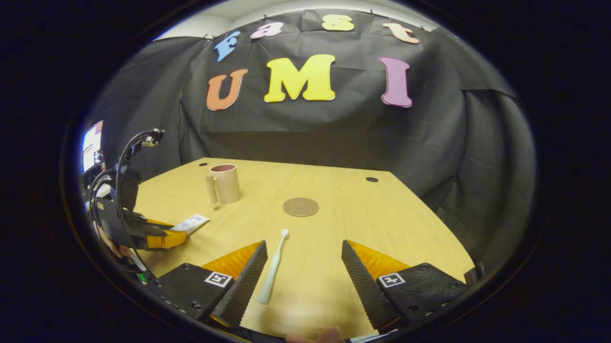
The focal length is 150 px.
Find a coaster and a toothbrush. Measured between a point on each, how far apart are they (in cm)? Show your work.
Coaster: pixel (300, 206), depth ≈ 35.0 cm
Toothbrush: pixel (273, 269), depth ≈ 17.2 cm
Difference in the image plane ≈ 7.4 cm
Depth difference = 35.0 - 17.2 = 17.8 cm
Straight-line distance = sqrt(difference in the image plane^2 + depth difference^2) = sqrt(7.4^2 + 17.8^2) = 19.3 cm
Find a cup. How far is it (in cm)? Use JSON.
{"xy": [224, 183], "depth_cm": 32.1}
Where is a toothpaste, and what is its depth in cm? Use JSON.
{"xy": [191, 223], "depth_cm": 23.6}
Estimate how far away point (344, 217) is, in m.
0.312
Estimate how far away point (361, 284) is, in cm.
7.6
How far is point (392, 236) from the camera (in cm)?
24.4
